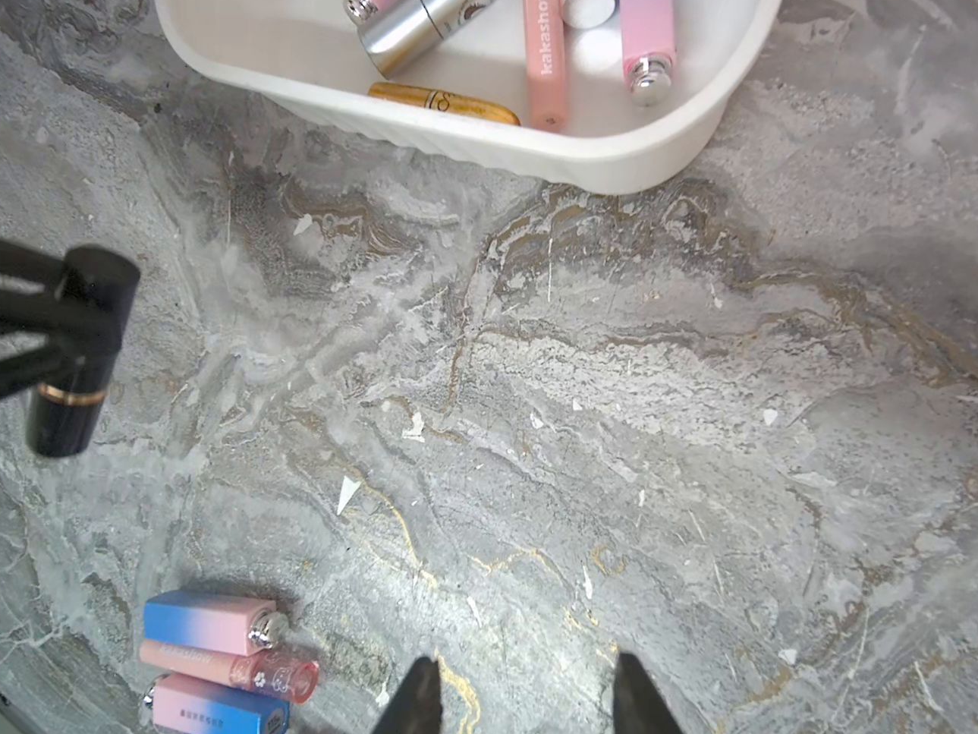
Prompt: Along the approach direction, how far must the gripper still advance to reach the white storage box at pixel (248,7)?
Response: Roughly 22.3 cm ahead of the tips.

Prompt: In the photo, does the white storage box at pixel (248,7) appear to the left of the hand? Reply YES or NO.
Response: YES

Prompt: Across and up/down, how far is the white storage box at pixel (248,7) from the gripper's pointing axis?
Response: Shift 13.3 cm to the left and 13.3 cm up.

